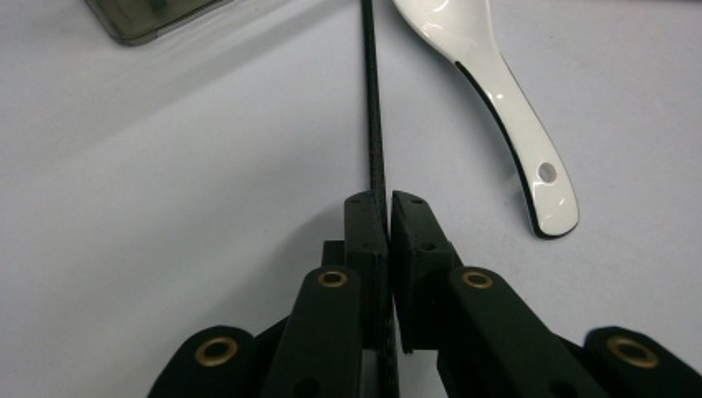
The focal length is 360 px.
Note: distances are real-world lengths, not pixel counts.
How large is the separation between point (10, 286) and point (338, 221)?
9.8 cm

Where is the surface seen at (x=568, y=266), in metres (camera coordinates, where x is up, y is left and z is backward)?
(-0.022, -0.071, -0.116)

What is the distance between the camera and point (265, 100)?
13.3 centimetres

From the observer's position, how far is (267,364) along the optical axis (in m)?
0.061

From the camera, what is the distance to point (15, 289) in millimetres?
104

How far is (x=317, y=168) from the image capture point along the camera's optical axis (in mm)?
124

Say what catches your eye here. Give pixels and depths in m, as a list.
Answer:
- white spoon (497, 92): 0.124 m
- black chopstick (375, 106): 0.133 m

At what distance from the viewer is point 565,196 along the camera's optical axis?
0.116 metres

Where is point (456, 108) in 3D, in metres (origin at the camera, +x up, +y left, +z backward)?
(0.035, -0.040, -0.137)

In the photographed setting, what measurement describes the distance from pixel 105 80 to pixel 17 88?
3.0cm

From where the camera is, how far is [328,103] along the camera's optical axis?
0.134 meters

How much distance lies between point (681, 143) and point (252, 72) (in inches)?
6.57

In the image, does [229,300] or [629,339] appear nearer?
[629,339]

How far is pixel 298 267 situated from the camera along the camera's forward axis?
111 mm

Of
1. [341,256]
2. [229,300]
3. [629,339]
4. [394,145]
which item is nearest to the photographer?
[629,339]

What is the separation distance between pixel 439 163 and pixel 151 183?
0.098 metres

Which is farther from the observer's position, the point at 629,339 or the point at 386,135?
the point at 386,135

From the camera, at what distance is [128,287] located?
0.106m
